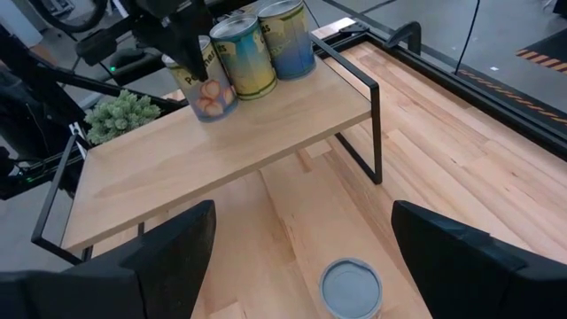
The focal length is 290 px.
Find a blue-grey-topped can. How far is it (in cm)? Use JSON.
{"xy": [282, 17], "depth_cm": 36.1}
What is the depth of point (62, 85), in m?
0.64
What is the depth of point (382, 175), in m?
0.43
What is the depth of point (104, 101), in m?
0.65
